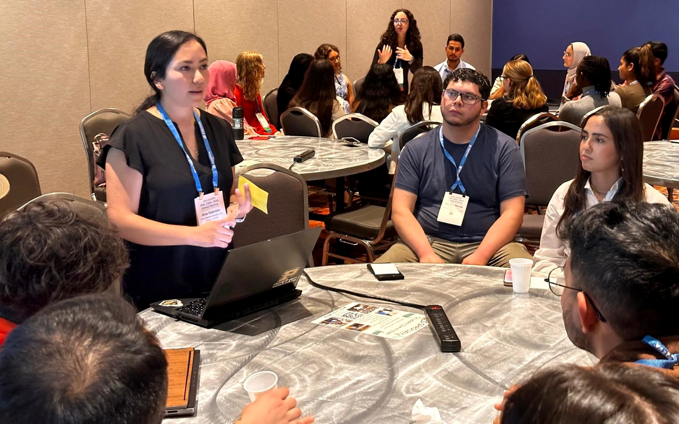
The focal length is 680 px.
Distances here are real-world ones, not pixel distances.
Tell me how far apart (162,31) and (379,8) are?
4104mm

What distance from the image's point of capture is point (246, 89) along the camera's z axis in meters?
6.49

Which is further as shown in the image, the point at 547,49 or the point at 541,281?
the point at 547,49

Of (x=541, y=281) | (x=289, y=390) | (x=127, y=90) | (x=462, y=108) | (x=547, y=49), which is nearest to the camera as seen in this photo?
(x=289, y=390)

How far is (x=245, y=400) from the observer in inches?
61.3

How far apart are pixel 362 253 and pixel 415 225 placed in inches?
75.4

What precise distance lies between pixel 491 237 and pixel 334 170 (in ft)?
4.08

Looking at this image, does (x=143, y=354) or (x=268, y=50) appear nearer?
(x=143, y=354)

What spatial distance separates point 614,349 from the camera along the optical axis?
1.27 m

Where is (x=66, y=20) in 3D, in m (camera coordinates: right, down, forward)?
(-2.42, -1.69, 6.02)

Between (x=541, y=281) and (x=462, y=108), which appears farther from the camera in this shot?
(x=462, y=108)

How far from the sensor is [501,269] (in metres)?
2.46

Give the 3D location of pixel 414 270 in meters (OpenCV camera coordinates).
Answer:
(0.28, 0.22, 2.48)

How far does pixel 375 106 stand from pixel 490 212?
8.44ft

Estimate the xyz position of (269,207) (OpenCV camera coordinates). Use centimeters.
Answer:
(-31, -2, 300)

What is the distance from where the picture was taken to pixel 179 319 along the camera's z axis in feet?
6.70

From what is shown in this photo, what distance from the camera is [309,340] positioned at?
6.20ft

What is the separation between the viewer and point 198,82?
264 centimetres

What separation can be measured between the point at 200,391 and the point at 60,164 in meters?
5.12

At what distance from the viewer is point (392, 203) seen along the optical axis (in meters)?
3.44

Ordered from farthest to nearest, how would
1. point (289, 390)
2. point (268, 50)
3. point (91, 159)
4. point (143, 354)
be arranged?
point (268, 50) → point (91, 159) → point (289, 390) → point (143, 354)

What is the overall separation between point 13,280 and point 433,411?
90 centimetres

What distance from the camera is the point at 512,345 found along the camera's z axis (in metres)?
1.84
